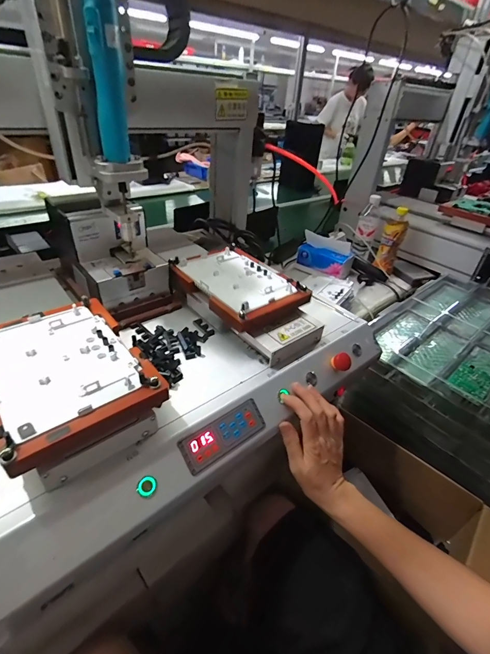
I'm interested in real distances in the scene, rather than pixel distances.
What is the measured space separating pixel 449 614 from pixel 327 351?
0.343 m

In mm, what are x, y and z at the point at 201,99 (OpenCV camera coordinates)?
(-78, -404, 589)

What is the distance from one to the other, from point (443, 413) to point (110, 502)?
0.578 metres

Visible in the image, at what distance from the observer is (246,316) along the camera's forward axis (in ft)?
1.607

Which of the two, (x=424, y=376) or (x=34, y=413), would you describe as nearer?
(x=34, y=413)

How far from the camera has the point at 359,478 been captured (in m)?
0.752

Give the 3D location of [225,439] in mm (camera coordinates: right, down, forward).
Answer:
(-24, 141, 414)

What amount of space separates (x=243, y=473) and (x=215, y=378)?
304 mm

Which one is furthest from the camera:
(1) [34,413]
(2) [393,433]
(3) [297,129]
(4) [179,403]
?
(3) [297,129]

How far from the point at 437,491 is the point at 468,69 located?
1.206 m

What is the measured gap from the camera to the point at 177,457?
383mm

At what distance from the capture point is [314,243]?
3.409ft

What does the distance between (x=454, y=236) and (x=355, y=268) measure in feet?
0.968

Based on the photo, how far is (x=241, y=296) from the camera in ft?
1.730

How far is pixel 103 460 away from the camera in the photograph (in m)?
0.352

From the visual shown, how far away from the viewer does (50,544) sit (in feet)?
1.004

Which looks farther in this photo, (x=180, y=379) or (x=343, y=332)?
(x=343, y=332)

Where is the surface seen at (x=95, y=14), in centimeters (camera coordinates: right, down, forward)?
(-15.5, -32.2, 34.1)

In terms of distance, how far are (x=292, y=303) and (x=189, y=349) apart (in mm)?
189

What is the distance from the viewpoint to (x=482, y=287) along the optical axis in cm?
95.0

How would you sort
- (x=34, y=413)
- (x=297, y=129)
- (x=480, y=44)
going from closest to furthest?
(x=34, y=413) < (x=480, y=44) < (x=297, y=129)

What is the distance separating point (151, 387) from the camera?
1.189 feet

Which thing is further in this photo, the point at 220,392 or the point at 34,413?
the point at 220,392
